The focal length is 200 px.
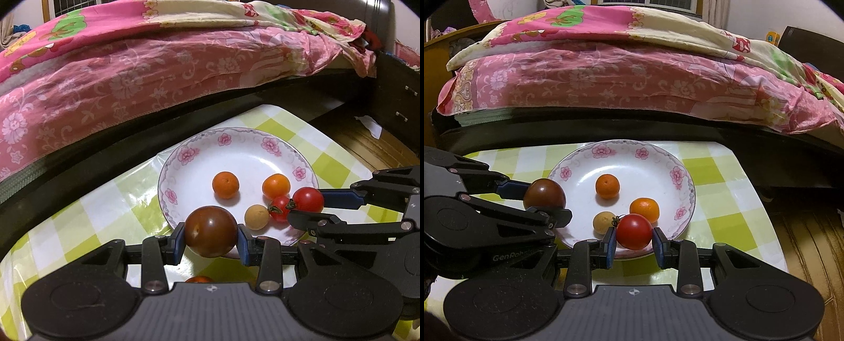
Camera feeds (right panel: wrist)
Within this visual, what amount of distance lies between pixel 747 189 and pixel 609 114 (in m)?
0.250

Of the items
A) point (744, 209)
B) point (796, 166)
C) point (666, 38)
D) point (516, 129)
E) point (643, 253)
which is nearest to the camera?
point (643, 253)

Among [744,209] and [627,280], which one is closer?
[627,280]

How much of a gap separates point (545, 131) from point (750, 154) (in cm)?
41.0

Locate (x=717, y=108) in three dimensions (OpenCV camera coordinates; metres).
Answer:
(0.144, -0.133, 0.301)

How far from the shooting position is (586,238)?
0.205 meters

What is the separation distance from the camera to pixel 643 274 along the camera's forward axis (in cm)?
18.7

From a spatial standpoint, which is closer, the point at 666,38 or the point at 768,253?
the point at 768,253

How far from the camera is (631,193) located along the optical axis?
25.4cm

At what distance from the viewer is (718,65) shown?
271 millimetres

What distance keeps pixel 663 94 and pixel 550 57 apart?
20.1cm

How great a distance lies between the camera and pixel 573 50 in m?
0.259

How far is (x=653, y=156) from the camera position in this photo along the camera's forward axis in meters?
0.279

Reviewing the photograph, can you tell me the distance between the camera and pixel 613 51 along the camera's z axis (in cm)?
25.8

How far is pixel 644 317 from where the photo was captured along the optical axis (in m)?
0.043

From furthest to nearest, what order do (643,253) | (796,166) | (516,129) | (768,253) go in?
(796,166)
(516,129)
(768,253)
(643,253)

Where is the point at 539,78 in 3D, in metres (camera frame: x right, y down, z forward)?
(-0.158, -0.174, 0.257)

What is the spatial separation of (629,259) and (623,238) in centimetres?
3.9

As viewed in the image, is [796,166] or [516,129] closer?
[516,129]

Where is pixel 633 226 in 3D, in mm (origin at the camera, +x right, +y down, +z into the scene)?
(-2, 30, 138)

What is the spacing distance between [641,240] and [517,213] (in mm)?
88

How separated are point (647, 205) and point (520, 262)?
0.487 ft

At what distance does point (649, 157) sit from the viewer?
28.1 cm
